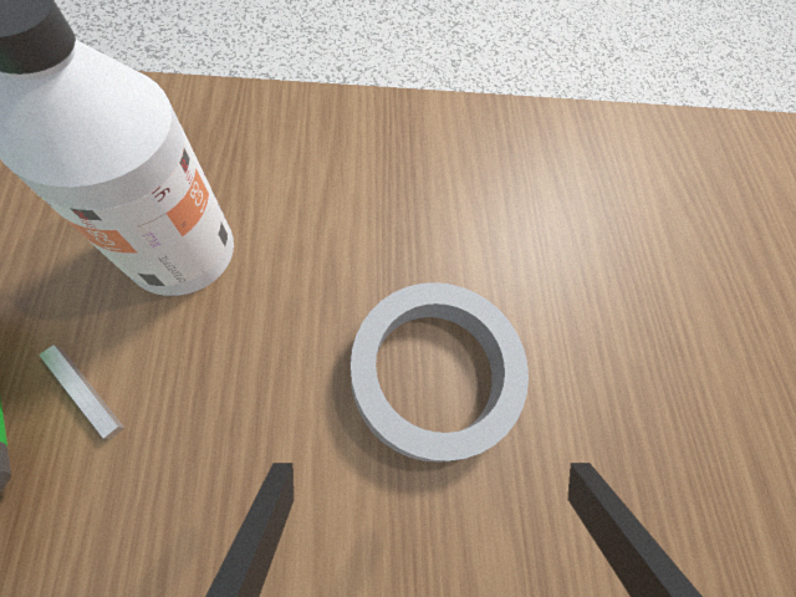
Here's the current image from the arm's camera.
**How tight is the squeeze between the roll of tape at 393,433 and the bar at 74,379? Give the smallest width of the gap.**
about 127 millimeters

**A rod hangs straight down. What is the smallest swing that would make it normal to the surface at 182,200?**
about 90°

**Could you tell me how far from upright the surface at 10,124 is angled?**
about 34°

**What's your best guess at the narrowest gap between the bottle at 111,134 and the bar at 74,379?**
about 54 millimeters

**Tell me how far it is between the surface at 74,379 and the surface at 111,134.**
about 147 millimeters

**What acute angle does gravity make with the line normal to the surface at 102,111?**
about 56°

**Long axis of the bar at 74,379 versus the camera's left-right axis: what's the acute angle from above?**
about 44°

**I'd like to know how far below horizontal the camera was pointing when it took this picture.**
about 66°

